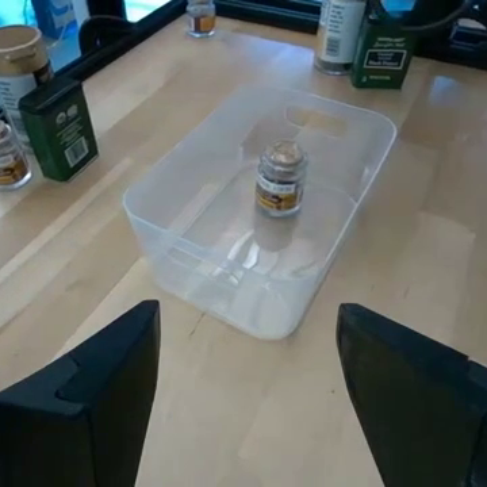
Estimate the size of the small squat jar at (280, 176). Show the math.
Actual size: about 6.5 cm
Edges: (274, 217), (286, 141)
Size in the image = sqrt((286 - 274)^2 + (217 - 141)^2) = 77 px
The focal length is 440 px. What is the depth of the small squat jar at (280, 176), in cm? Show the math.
Depth = focal length * actual size / size in the image = 440 * 6.5 / 77 = 37.1 cm
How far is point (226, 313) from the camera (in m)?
0.320
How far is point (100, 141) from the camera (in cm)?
47.6
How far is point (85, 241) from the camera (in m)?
0.381
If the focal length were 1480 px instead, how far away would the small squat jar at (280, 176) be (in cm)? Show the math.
Depth = focal length * actual size / size in the image = 1480 * 6.5 / 77 = 124.9 cm
